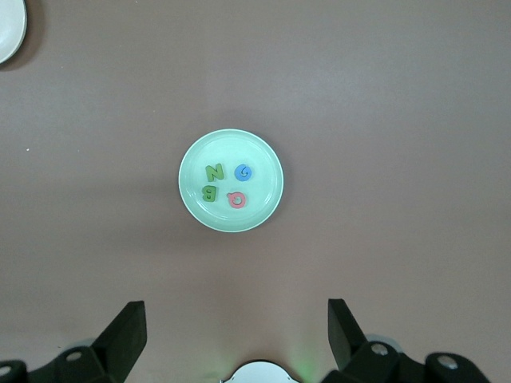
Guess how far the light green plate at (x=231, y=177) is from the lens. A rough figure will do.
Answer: about 60 cm
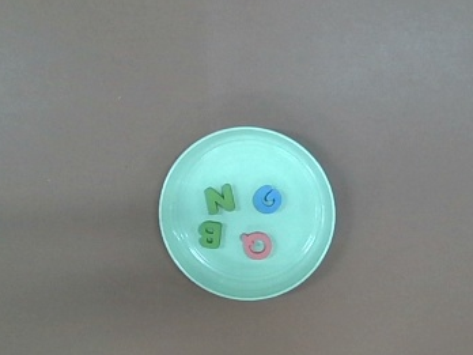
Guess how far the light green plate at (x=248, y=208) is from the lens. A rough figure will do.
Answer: about 61 cm
